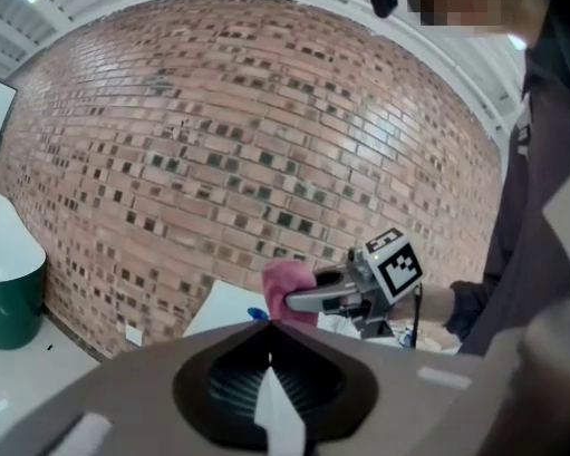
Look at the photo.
Depth reading at the spot at pixel [134, 229]? -> Around 20.0 inches
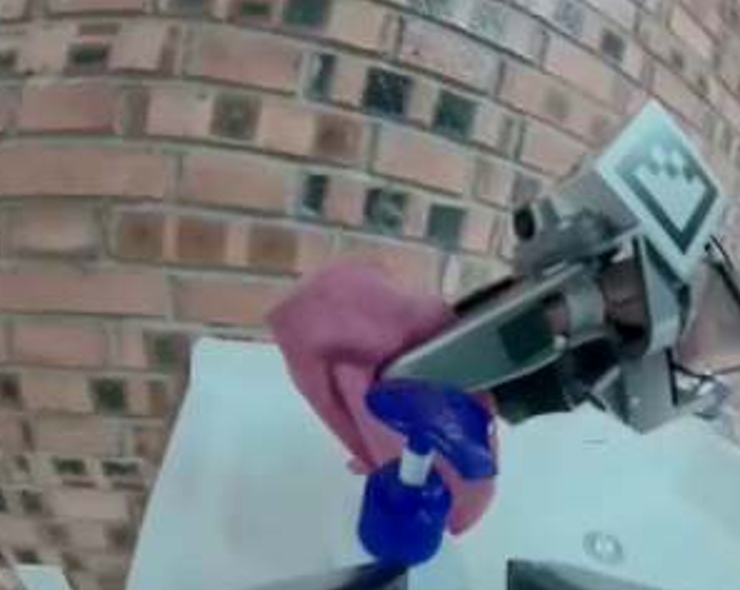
Depth reading at the spot at pixel [478, 331]? -> Around 5.9 inches
